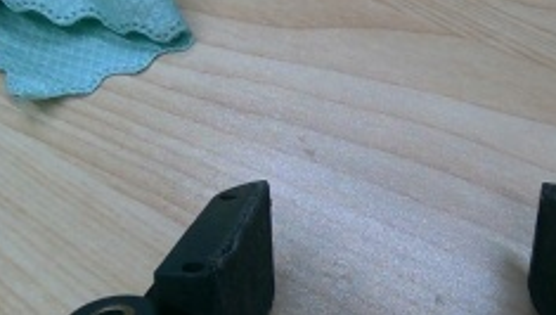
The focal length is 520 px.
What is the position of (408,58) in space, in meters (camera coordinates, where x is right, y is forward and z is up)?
(0.035, 0.138, 0.027)

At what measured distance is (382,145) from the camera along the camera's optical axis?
123 mm

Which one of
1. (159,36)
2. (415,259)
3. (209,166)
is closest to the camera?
(415,259)

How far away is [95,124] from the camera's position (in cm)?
13.8

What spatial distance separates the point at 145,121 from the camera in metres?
0.137

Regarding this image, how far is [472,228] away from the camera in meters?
0.107

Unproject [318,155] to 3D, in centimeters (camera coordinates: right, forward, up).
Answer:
(1.0, 12.4, 0.0)

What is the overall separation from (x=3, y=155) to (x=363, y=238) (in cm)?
9.0

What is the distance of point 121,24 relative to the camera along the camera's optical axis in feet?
0.494

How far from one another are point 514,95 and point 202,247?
0.094 m

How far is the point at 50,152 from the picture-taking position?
0.135 meters

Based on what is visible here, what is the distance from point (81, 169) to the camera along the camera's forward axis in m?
0.131

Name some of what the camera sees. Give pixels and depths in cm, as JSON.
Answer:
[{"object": "cloth", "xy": [62, 29], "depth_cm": 15.9}]

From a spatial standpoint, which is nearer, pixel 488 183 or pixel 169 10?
pixel 488 183

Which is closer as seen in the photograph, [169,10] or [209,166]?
[209,166]

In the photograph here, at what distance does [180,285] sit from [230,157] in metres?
0.063

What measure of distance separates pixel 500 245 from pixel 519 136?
3.1 centimetres

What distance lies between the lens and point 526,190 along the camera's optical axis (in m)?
0.111
